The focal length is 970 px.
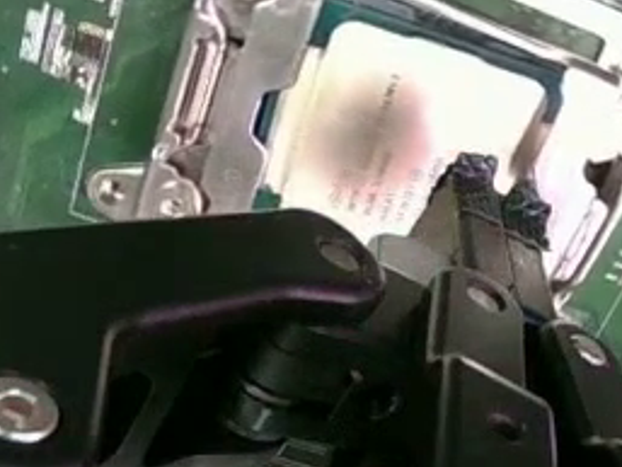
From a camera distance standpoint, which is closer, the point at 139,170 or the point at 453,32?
the point at 453,32

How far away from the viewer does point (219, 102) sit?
17.1 cm

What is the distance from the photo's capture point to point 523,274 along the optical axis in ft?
0.458

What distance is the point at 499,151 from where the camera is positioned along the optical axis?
167mm

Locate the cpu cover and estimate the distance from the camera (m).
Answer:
[219,47], 0.167 m

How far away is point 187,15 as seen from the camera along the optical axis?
0.558 feet

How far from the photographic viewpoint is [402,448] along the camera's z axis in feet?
0.302

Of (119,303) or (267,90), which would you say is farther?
(267,90)

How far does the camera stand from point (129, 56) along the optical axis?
175 millimetres

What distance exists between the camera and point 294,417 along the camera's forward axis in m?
0.109

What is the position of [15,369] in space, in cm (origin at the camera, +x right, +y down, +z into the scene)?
(-2.3, 1.1, 7.6)

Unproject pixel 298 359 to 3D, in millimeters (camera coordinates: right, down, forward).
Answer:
(-1, 14, 106)

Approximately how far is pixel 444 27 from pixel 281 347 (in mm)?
78

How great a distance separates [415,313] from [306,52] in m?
0.062

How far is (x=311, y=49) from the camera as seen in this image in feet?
0.539

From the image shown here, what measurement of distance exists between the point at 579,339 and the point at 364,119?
6.0cm

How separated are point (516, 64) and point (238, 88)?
48 millimetres
